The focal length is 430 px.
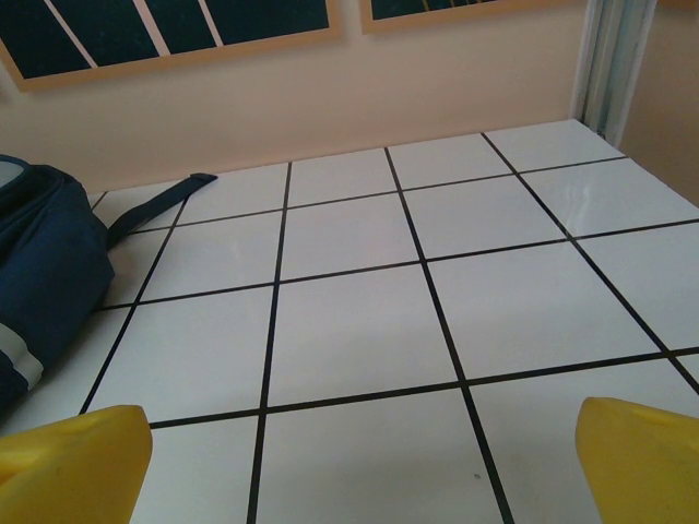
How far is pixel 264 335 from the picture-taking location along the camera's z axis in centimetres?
25.6

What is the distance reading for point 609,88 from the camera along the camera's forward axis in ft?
1.432

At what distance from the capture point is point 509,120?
478 mm

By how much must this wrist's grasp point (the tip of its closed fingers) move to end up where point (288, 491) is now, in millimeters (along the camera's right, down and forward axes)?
(-28, 61, 88)

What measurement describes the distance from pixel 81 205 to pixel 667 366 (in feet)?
1.161

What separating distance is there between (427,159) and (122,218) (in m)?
0.284

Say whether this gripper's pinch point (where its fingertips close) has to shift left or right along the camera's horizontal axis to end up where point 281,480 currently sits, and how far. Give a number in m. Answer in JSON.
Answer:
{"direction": "left", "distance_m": 0.031}

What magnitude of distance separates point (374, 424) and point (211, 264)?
0.183m

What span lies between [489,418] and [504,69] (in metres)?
0.386

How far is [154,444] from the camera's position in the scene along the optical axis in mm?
208

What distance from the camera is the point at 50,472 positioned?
66 millimetres

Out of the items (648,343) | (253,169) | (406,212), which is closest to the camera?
(648,343)

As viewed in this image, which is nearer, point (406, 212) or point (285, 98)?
point (406, 212)

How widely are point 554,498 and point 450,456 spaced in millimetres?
41

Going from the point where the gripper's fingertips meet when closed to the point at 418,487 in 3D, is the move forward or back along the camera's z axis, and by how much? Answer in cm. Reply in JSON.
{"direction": "forward", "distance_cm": 8.2}

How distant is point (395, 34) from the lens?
422mm

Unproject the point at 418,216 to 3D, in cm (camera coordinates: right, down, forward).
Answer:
(5.4, -3.9, 33.5)

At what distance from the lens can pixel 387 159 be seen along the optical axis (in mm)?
422

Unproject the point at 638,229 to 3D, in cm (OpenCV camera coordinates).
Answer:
(19.4, -2.5, 28.6)

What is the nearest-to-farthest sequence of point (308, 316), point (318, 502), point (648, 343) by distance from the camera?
point (318, 502) < point (648, 343) < point (308, 316)

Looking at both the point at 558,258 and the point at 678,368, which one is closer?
the point at 678,368

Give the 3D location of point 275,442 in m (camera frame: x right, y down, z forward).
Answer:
(-0.034, 0.082, 0.200)

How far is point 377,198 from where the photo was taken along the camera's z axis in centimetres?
36.6

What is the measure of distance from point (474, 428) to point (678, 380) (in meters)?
0.098

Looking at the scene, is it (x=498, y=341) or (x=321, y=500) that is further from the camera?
(x=498, y=341)

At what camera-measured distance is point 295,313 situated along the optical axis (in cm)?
26.7

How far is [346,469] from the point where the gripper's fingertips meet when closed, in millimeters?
106
